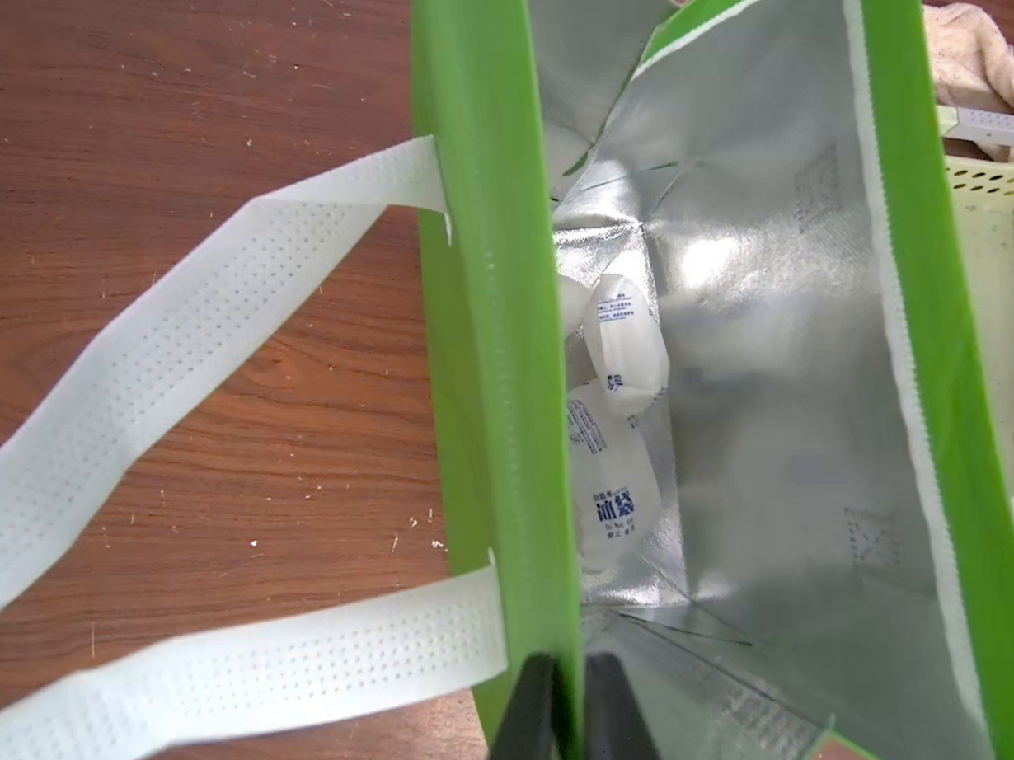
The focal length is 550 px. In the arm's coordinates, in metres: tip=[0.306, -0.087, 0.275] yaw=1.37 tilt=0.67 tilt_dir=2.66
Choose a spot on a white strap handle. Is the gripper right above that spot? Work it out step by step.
White strap handle: at (265, 241)
Spot straight below the gripper: (560, 661)
Gap right in the picture ≈ -0.057 m
Gap up in the picture ≈ 0.072 m
Picture right, in the arm's axes = (cos(yaw), sin(yaw)) = (cos(1.37), sin(1.37)) = (0.199, 0.980)
Picture up, in the arm's axes = (-sin(yaw), cos(yaw)) = (-0.980, 0.199)
Move = gap right × picture right + gap up × picture up = -0.057 × (0.199, 0.980) + 0.072 × (-0.980, 0.199) = (-0.082, -0.042) m
Goal = tip + move = (0.306, -0.087) + (-0.082, -0.042) = (0.224, -0.129) m
Length of the move = √((-0.082)² + (-0.042)²) = 0.092 m
Lined up (within 0.02 m)? 0.092 ≥ 0.02, so no
